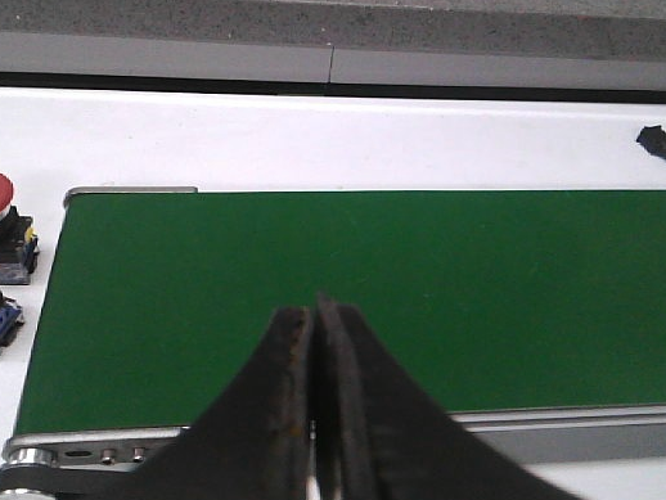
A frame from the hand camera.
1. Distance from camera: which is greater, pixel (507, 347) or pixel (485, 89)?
Pixel (485, 89).
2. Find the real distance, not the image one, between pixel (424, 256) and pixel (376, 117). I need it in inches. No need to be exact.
9 inches.
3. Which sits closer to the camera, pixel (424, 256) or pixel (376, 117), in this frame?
Pixel (424, 256).
